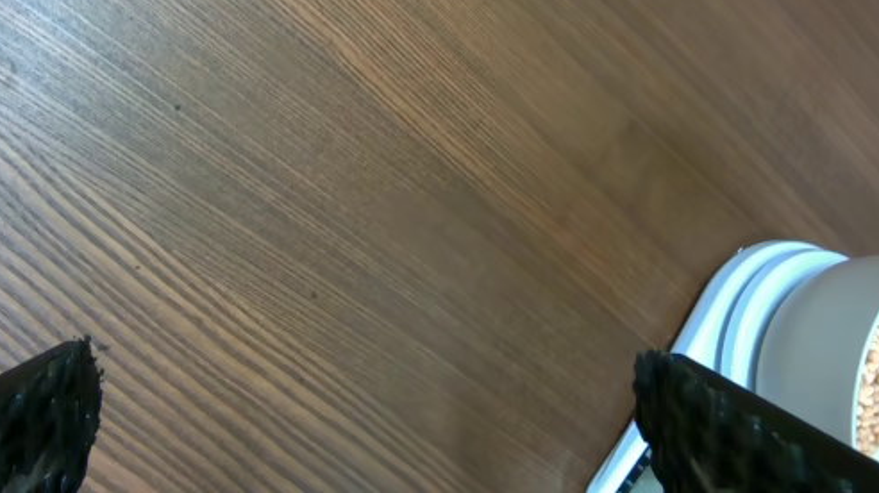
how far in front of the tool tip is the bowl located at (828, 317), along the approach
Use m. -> 0.156 metres forward.
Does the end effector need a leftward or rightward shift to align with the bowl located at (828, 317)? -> Right, that's it.
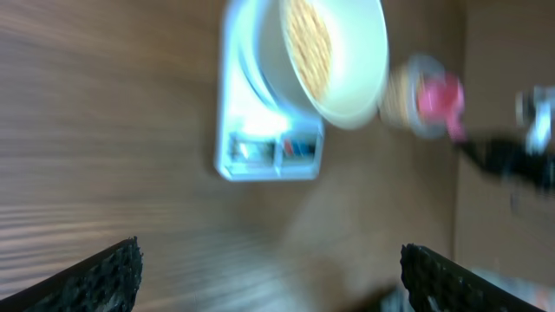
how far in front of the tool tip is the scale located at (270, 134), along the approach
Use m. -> 0.230 metres forward.
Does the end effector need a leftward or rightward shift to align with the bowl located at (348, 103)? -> Right, that's it.
